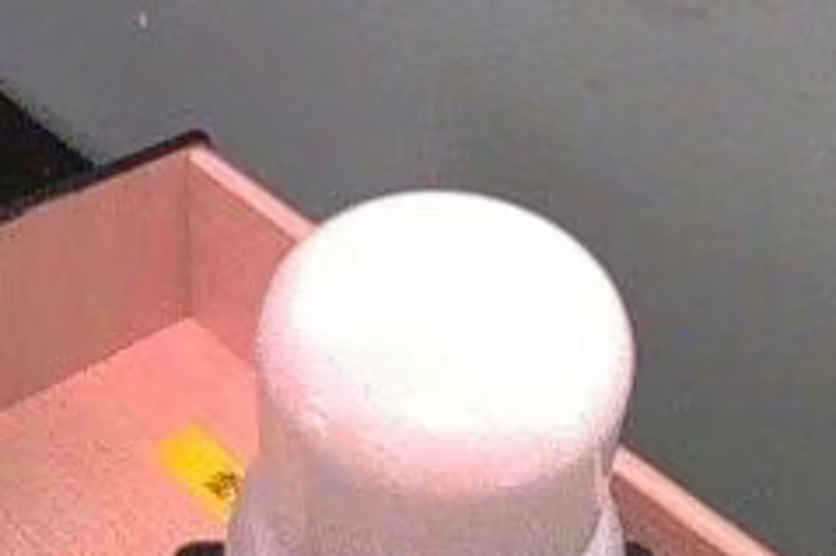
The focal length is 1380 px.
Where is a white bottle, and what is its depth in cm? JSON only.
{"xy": [421, 554], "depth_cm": 11.8}
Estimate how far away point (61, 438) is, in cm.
33.2
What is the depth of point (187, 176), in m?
0.345
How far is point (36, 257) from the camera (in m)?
0.324
